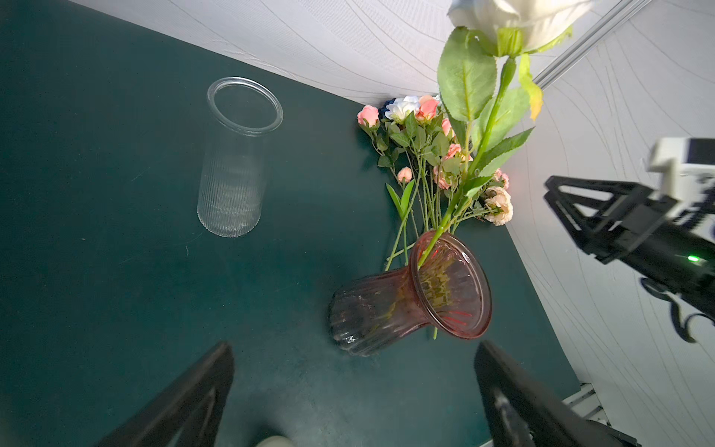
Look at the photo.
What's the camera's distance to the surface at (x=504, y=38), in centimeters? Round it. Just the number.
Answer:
16
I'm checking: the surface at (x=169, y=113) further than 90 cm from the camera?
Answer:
no
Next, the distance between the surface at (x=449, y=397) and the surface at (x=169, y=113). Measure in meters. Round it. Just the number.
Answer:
0.63
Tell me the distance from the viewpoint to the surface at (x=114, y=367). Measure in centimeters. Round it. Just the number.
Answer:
26
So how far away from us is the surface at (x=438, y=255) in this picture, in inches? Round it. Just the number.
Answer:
11
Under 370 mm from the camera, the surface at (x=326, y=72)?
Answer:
no
